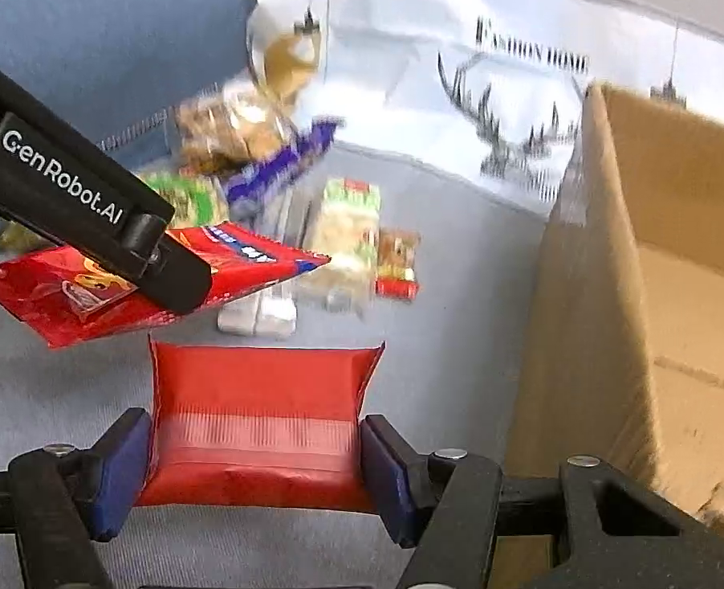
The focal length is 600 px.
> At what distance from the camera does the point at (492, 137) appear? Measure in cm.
Roughly 60cm.
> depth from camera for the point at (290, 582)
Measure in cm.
Roughly 21cm.
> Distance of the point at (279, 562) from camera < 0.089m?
No.
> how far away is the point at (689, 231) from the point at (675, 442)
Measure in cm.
Roughly 19cm.
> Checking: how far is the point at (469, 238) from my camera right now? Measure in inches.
Roughly 17in.
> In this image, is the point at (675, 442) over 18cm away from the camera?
Yes.
